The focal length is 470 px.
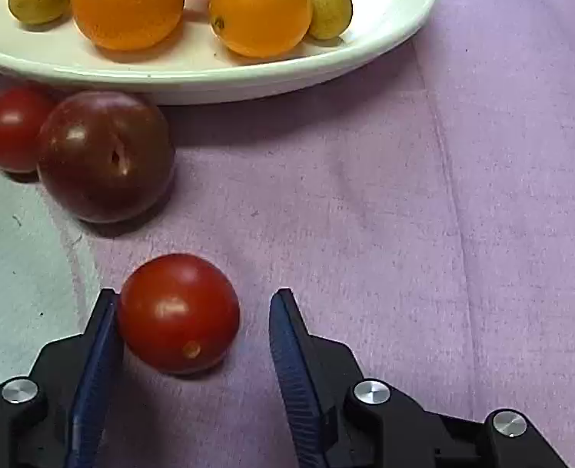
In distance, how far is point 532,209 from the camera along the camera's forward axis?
0.528 ft

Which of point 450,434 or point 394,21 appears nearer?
point 450,434

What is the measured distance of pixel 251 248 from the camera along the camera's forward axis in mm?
142

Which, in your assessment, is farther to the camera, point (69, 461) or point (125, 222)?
point (125, 222)

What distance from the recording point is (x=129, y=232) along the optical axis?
0.139m

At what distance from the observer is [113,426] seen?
0.356ft

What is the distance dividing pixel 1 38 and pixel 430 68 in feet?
0.637

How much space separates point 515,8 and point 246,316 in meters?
0.240

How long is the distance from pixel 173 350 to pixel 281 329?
2.6cm

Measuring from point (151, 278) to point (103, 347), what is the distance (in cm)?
2.2

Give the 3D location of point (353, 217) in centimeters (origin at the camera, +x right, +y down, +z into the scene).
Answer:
(2.1, -0.5, 15.2)

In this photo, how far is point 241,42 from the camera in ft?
0.537

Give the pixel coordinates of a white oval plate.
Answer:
[181,86]

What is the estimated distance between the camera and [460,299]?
14.0cm

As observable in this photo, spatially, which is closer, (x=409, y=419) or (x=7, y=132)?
(x=409, y=419)

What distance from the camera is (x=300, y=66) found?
5.40 inches

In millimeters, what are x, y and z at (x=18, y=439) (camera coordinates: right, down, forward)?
(-43, 36, 65)

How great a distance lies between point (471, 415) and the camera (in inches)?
4.75
